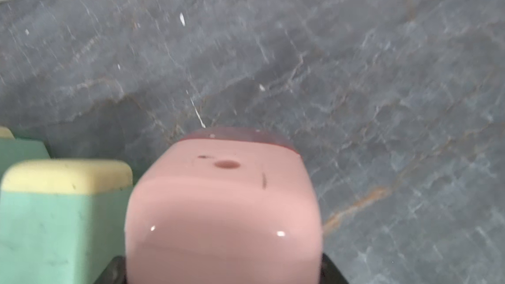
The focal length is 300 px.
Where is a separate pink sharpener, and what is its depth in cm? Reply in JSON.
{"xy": [224, 230], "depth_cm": 7.1}
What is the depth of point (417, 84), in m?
0.195
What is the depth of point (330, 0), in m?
0.216
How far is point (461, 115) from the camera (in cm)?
18.7
